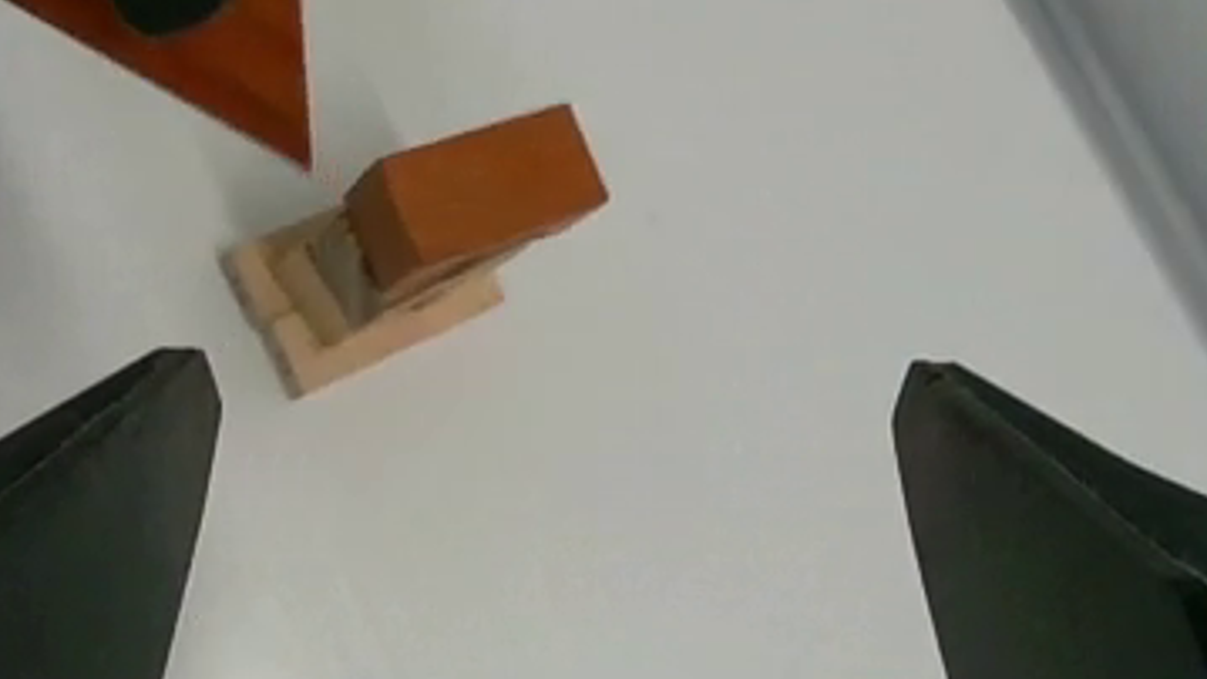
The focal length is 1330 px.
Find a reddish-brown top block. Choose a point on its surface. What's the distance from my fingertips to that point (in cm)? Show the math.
Where the fingertips would meet: pixel (544, 393), depth ~ 14.9 cm
Reddish-brown top block: pixel (452, 203), depth ~ 33.0 cm
Forward = object depth - fingertip depth = 33.0 - 14.9 = 18.1 cm
Right of the fingertips ~ -2.6 cm
Down from the fingertips ~ -2.1 cm
Distance = sqrt(forward**2 + right**2 + down**2) = sqrt(18.1**2 + (-2.6)**2 + (-2.1)**2) = 18.4 cm
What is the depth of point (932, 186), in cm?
54.5
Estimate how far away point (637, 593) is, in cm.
43.4
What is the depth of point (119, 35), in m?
0.181
